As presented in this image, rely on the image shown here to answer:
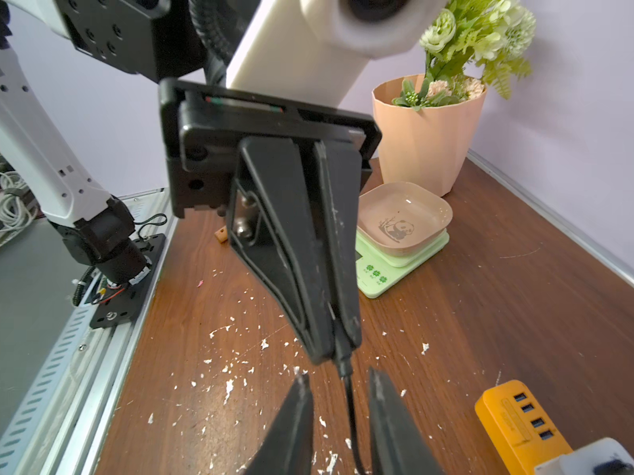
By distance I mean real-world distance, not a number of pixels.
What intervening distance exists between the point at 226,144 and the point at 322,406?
0.300m

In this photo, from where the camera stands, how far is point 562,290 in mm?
360

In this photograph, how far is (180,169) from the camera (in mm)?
117

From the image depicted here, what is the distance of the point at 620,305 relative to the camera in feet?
1.083

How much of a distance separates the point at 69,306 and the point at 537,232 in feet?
2.726

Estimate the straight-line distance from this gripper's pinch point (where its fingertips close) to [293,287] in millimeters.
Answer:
38

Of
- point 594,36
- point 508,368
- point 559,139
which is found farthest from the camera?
point 559,139

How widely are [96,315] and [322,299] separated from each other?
52.2 centimetres

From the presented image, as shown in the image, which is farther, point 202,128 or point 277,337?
point 277,337

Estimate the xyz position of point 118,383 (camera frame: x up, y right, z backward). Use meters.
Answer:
(-0.186, -0.270, -0.377)

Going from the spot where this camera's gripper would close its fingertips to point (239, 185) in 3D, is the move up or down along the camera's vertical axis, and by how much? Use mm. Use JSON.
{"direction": "up", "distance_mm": 72}

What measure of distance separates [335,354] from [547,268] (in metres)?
0.449

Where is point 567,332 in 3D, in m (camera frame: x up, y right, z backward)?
(-0.113, 0.317, -0.317)

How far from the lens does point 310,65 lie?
105 millimetres

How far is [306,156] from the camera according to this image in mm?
121

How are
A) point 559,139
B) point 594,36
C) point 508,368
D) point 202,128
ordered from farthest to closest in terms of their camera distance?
point 559,139
point 594,36
point 508,368
point 202,128

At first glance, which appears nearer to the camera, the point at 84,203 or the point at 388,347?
the point at 388,347

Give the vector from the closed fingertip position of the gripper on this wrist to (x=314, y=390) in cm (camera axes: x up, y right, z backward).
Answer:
(-12.3, -0.8, -22.7)

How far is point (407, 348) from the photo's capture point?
0.338 metres

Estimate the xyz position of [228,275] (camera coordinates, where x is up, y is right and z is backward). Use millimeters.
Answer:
(-64, -155, -483)

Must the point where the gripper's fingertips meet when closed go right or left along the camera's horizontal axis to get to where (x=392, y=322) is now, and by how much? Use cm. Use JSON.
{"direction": "right", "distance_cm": 10.1}

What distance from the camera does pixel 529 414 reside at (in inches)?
9.53

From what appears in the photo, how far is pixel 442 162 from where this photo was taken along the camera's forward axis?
471 mm

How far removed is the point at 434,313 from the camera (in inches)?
14.44

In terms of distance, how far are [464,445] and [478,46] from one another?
477 millimetres

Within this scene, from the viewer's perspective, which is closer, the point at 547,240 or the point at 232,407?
the point at 232,407

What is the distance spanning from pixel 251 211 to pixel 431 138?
0.406m
